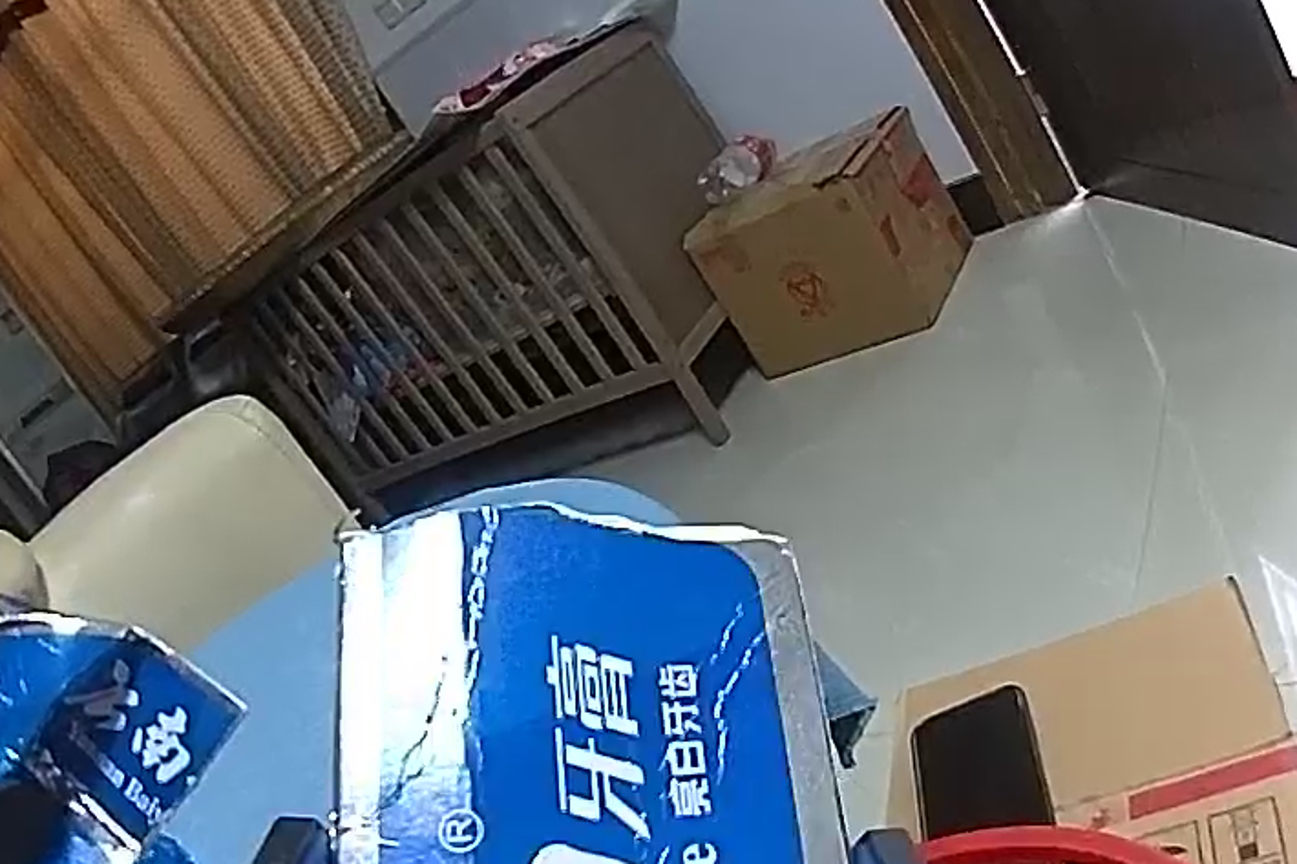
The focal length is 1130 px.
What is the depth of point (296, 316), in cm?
273.1
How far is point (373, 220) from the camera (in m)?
2.38
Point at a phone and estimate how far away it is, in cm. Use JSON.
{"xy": [980, 771], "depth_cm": 56.4}
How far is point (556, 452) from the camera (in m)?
2.68
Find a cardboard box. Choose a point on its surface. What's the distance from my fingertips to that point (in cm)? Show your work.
Where the fingertips would meet: pixel (586, 854), depth ≈ 12.9 cm
Cardboard box: pixel (828, 260), depth ≈ 218.1 cm
Forward = object depth - fingertip depth = 218.1 - 12.9 = 205.2 cm
Right of the fingertips ≈ 50.5 cm
Down from the fingertips ≈ -61.1 cm
Distance = √(forward² + right² + down²) = √(205.2² + 50.5² + (-61.1)²) = 220.0 cm
